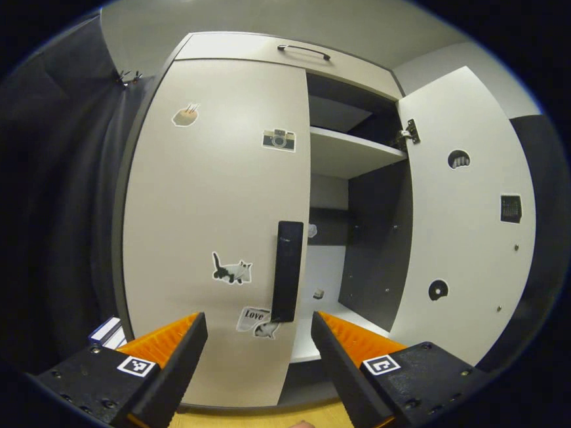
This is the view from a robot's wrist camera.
**Question:** Which of point (204,139) and point (103,309) is the camera farther from?
**Answer:** point (103,309)

**Question:** How far back from the lens is point (118,109)? Report lengths in mm. Number only.
**Answer:** 551

**Question:** Need depth of point (265,105) from the camera. Report lengths in mm. Number only.
**Answer:** 268

**Question:** how far away is point (265,105) from point (204,139)
Report lengths in mm. Number only.
**Answer:** 106

**Question:** From where this photo was taken, how far away is point (156,187)? Report lengths in mm. Number only.
**Answer:** 219

